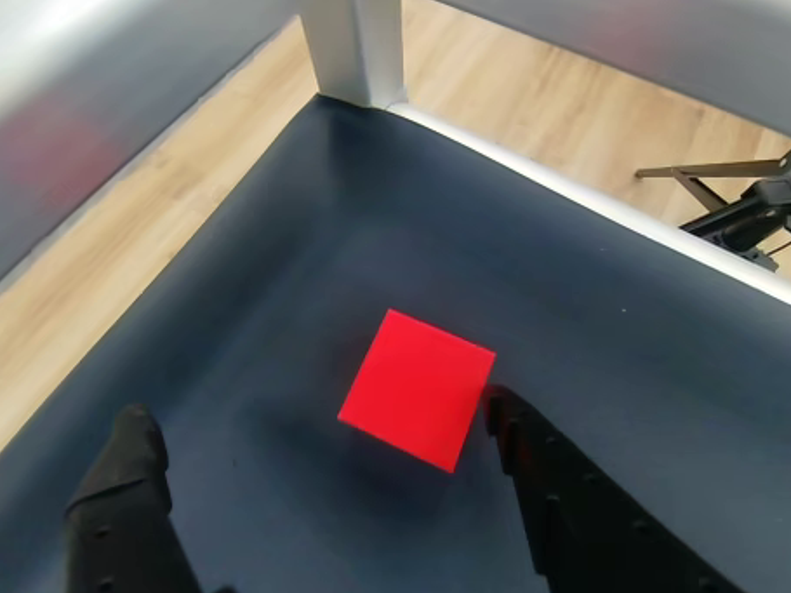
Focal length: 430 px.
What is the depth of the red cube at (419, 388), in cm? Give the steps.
Real span ≈ 3.2 cm
Edge pixels: (395, 446), (444, 330)
Apparent span = √((444 - 395)² + (446 - 330)²) = 126 px
Depth = focal length · real span / apparent span = 430 · 3.2 / 126 = 10.9 cm
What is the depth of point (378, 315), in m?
0.139
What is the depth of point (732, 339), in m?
0.135
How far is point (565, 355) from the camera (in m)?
0.134
